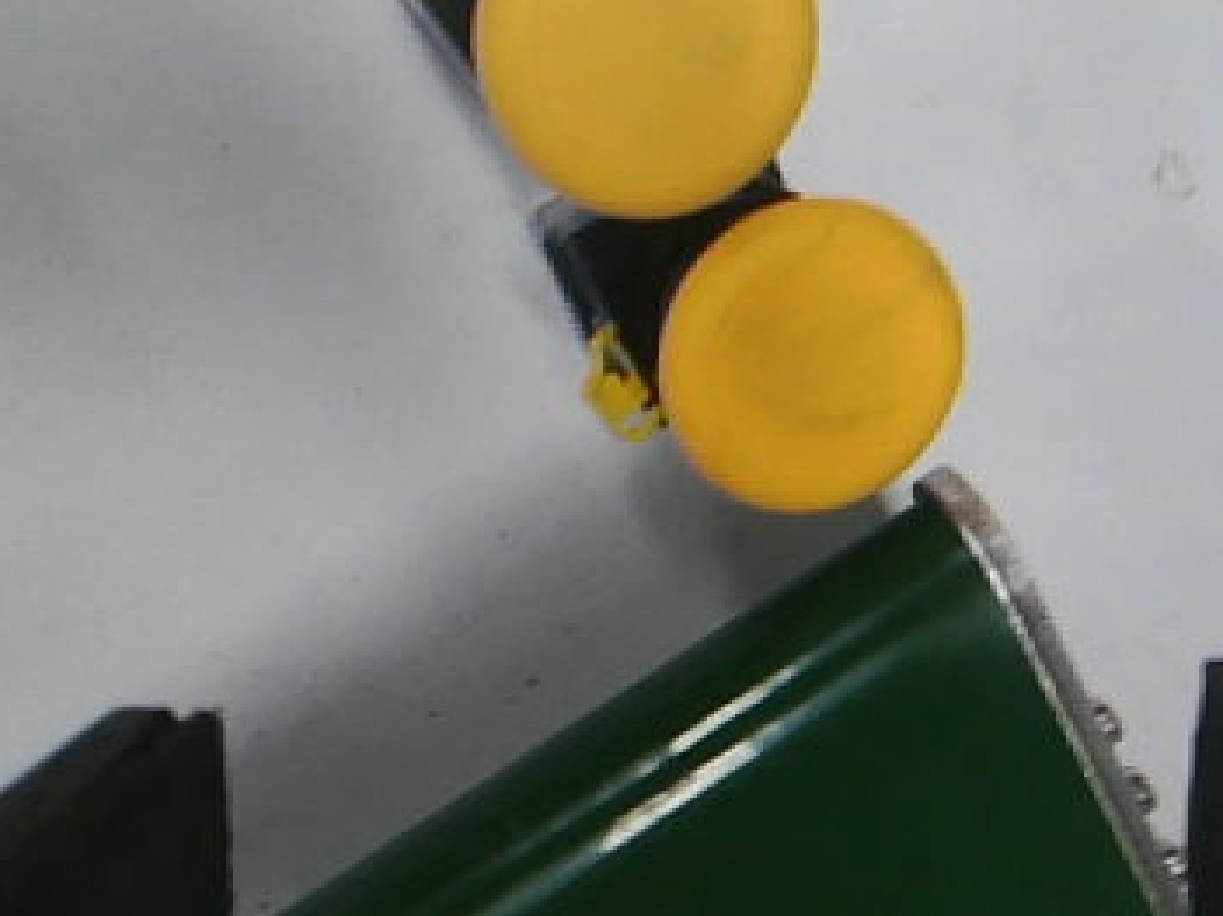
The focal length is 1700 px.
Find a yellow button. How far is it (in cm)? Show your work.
Location: (649, 1)
Opposite edges: (475, 36), (813, 36)
Size in the image = 813 - 475 = 338 px
True size: about 3.8 cm
Distance from the camera = focal length * true size / size in the image = 1700 * 3.8 / 338 = 19.1 cm
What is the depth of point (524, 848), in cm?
21.7
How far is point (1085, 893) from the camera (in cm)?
24.2
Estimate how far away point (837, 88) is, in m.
0.271
